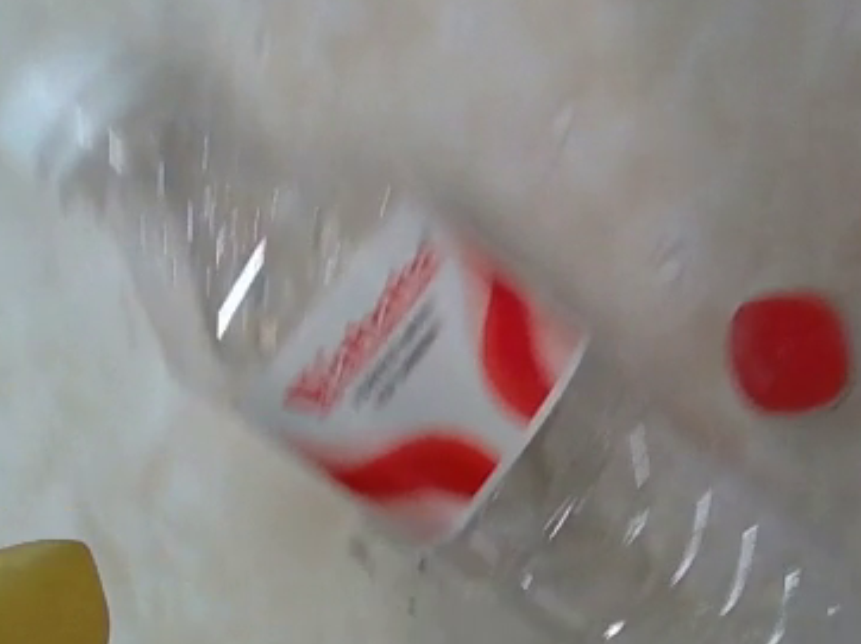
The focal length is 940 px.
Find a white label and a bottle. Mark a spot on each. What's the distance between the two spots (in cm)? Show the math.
White label: at (424, 369), depth: about 17.9 cm
Bottle: at (324, 302), depth: about 17.5 cm
Gap across the image: about 2.2 cm
Depth gap = 17.9 - 17.5 = 0.4 cm
Distance = sqrt(gap across the image^2 + depth gap^2) = sqrt(2.2^2 + 0.4^2) = 2.2 cm
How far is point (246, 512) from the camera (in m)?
0.225
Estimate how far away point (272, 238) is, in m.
0.233
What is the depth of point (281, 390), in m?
0.174
